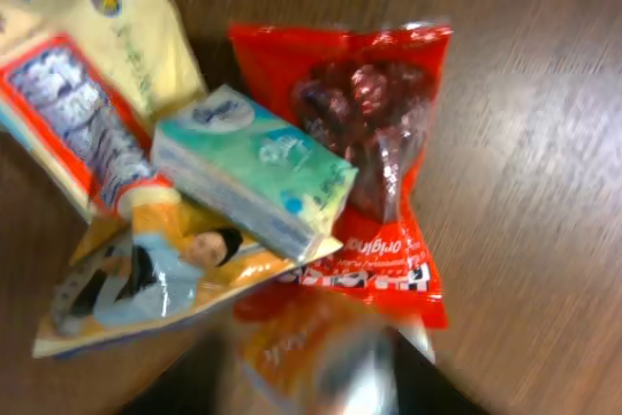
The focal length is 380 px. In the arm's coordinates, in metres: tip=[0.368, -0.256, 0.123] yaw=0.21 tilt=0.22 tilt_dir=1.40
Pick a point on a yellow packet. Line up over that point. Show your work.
Yellow packet: pixel (75, 104)
Where the gripper would land: (293, 275)
Error right in the picture: about -0.079 m
Error up in the picture: about 0.061 m
Picture right, in the arm's axes = (cos(yaw), sin(yaw)) = (cos(0.21), sin(0.21)) = (0.978, 0.208)
Picture up, in the arm's axes = (-sin(yaw), cos(yaw)) = (-0.208, 0.978)
Move = error right * picture right + error up * picture up = -0.079 * (0.978, 0.208) + 0.061 * (-0.208, 0.978) = (-0.090, 0.043) m
Target = tip + move = (0.368, -0.256) + (-0.090, 0.043) = (0.278, -0.213) m
Distance to move = sqrt((-0.090)^2 + 0.043^2) = 0.100 m
Lined up to begin with (within 0.02 m)? 0.100 >= 0.02, so no
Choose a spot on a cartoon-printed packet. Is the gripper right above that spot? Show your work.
Cartoon-printed packet: pixel (141, 283)
Where the gripper would land: (293, 275)
Error right in the picture: about -0.051 m
Error up in the picture: about 0.003 m
Picture right, in the arm's axes = (cos(yaw), sin(yaw)) = (cos(0.21), sin(0.21)) = (0.978, 0.208)
Picture up, in the arm's axes = (-sin(yaw), cos(yaw)) = (-0.208, 0.978)
Move = error right * picture right + error up * picture up = -0.051 * (0.978, 0.208) + 0.003 * (-0.208, 0.978) = (-0.051, -0.008) m
Target = tip + move = (0.368, -0.256) + (-0.051, -0.008) = (0.317, -0.264) m
Distance to move = sqrt((-0.051)^2 + (-0.008)^2) = 0.052 m
Lined up (within 0.02 m)? 0.052 >= 0.02, so no
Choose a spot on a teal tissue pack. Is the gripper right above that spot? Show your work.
Teal tissue pack: pixel (255, 173)
Where the gripper would land: (293, 275)
Error right in the picture: about -0.013 m
Error up in the picture: about 0.038 m
Picture right, in the arm's axes = (cos(yaw), sin(yaw)) = (cos(0.21), sin(0.21)) = (0.978, 0.208)
Picture up, in the arm's axes = (-sin(yaw), cos(yaw)) = (-0.208, 0.978)
Move = error right * picture right + error up * picture up = -0.013 * (0.978, 0.208) + 0.038 * (-0.208, 0.978) = (-0.021, 0.034) m
Target = tip + move = (0.368, -0.256) + (-0.021, 0.034) = (0.347, -0.222) m
Distance to move = sqrt((-0.021)^2 + 0.034^2) = 0.040 m
Lined up (within 0.02 m)? 0.040 >= 0.02, so no
